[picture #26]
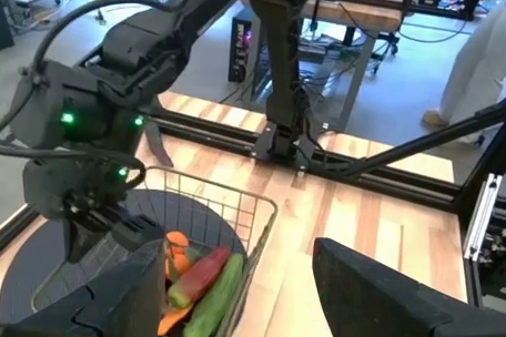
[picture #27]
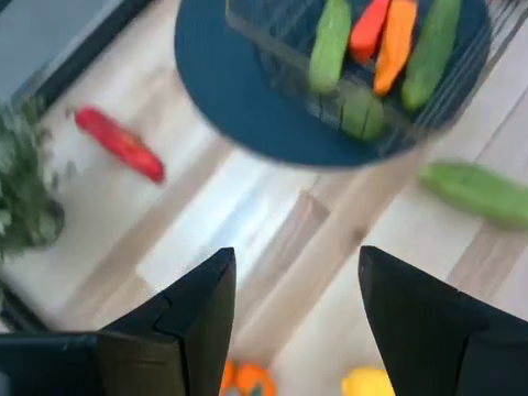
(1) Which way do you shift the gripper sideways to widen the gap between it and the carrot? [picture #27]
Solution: left
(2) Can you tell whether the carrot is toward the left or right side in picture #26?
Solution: left
